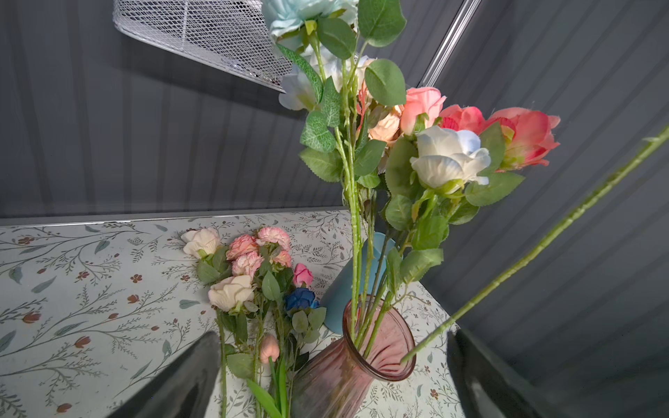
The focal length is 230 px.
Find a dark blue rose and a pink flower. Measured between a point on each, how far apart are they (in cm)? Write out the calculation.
Dark blue rose: at (300, 299), depth: about 45.2 cm
Pink flower: at (426, 99), depth: about 25.9 cm
Offset across the image: about 32.3 cm
Depth offset = 45.2 - 25.9 = 19.3 cm
Straight-line distance = sqrt(offset across the image^2 + depth offset^2) = sqrt(32.3^2 + 19.3^2) = 37.6 cm
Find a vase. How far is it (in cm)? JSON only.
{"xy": [333, 382], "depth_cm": 30.1}
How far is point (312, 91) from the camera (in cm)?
21.0
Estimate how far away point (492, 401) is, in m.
0.072
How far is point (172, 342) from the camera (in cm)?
37.1
